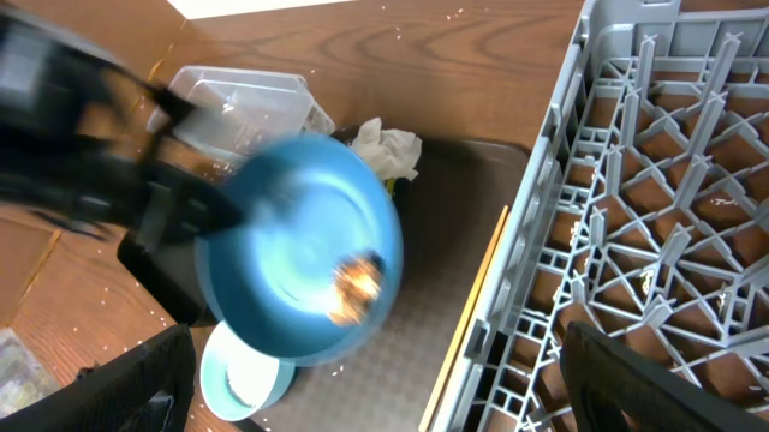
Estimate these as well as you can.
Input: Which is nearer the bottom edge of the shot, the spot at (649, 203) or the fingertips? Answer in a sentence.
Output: The fingertips are closer to the bottom edge than the spot at (649, 203).
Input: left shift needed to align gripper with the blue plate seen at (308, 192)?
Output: yes
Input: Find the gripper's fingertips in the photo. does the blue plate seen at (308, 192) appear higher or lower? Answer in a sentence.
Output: In the photo, the blue plate seen at (308, 192) appears higher than the gripper's fingertips.
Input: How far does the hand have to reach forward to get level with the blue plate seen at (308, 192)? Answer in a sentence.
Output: Moving straight along its axis, the tool tip reaches the level of the blue plate seen at (308, 192) after 29.3 centimetres.
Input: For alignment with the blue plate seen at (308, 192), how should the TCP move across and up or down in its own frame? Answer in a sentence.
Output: In the gripper frame, pointing the fingers straight at the blue plate seen at (308, 192) calls for a shift of 7.5 centimetres to the left and 7.2 centimetres down.
